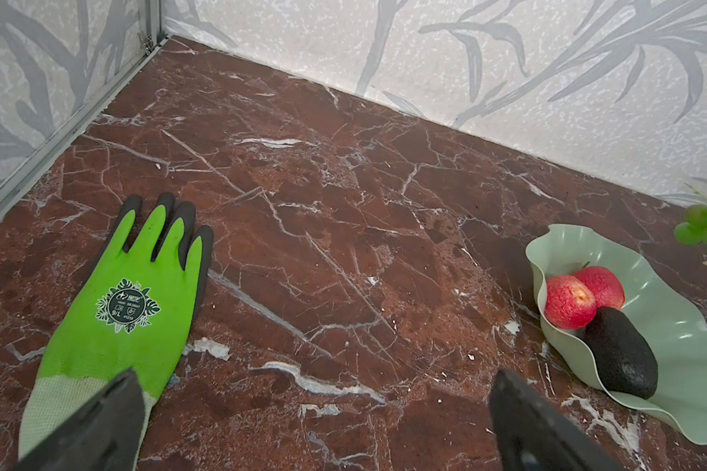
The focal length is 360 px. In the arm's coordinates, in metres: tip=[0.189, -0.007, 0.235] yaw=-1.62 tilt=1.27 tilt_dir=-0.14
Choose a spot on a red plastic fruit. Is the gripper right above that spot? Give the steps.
Red plastic fruit: at (570, 303)
Spot straight below the gripper: below the image
Error right in the image ≈ 0.355 m
Error up in the image ≈ 0.170 m
Image right, in the arm's axes = (cos(yaw), sin(yaw)) = (cos(-1.62), sin(-1.62)) = (-0.049, -0.999)
Image up, in the arm's axes = (-sin(yaw), cos(yaw)) = (0.999, -0.049)
Move = error right × image right + error up × image up = 0.355 × (-0.049, -0.999) + 0.170 × (0.999, -0.049) = (0.152, -0.363) m
Target = tip + move = (0.189, -0.007) + (0.152, -0.363) = (0.341, -0.370) m
Distance to move = √(0.152² + (-0.363)²) = 0.394 m
Lined up (within 0.02 m)? 0.394 ≥ 0.02, so no
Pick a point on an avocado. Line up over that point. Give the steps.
Avocado: at (622, 359)
Spot straight below the gripper: below the image
Error right in the image ≈ 0.384 m
Error up in the image ≈ 0.114 m
Image right, in the arm's axes = (cos(yaw), sin(yaw)) = (cos(-1.62), sin(-1.62)) = (-0.049, -0.999)
Image up, in the arm's axes = (-sin(yaw), cos(yaw)) = (0.999, -0.049)
Move = error right × image right + error up × image up = 0.384 × (-0.049, -0.999) + 0.114 × (0.999, -0.049) = (0.095, -0.389) m
Target = tip + move = (0.189, -0.007) + (0.095, -0.389) = (0.284, -0.396) m
Distance to move = √(0.095² + (-0.389)²) = 0.400 m
Already lined up (within 0.02 m)? 0.400 ≥ 0.02, so no
